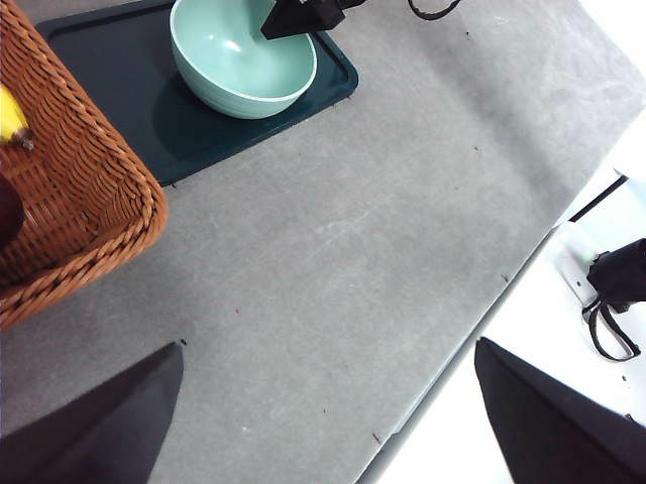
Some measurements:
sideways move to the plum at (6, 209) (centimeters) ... left by 17.8
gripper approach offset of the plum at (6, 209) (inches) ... 5.4
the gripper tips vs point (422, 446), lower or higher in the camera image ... higher
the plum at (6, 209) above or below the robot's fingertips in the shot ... above
